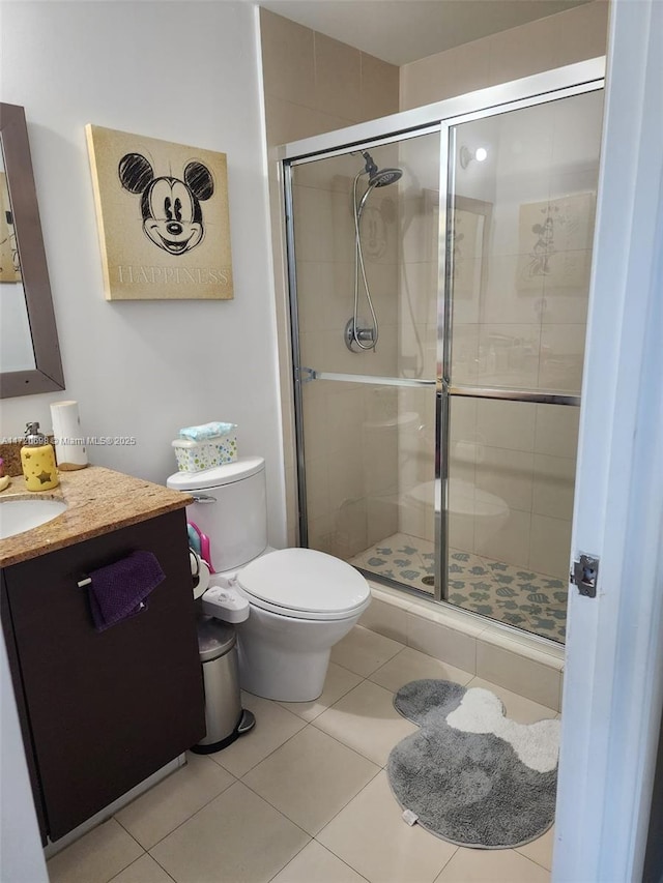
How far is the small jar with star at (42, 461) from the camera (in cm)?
163.7
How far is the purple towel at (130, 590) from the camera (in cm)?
141.9
